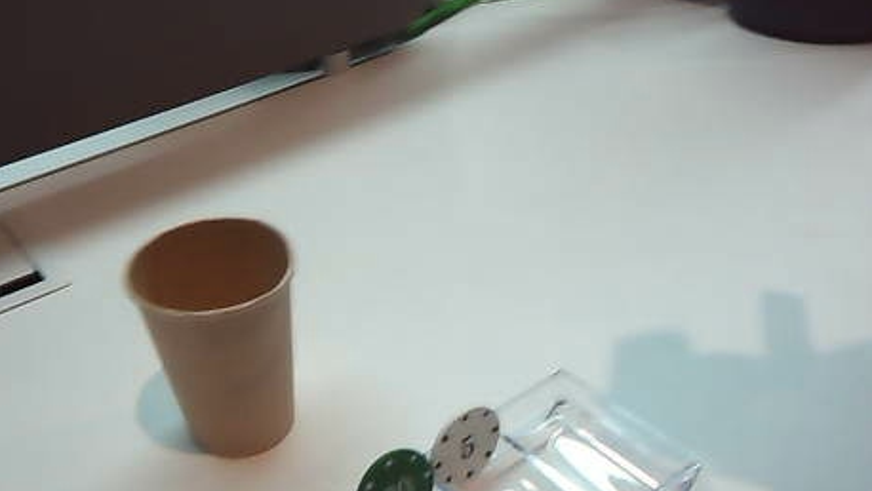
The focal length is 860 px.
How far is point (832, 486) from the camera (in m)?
0.36
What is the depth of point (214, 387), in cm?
37.0
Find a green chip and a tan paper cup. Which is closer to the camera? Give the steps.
Green chip: pixel (395, 488), depth ≈ 35.0 cm
Tan paper cup: pixel (208, 282), depth ≈ 41.1 cm
Compare the depths: 35.0 < 41.1
Closer: green chip
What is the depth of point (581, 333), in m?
0.45
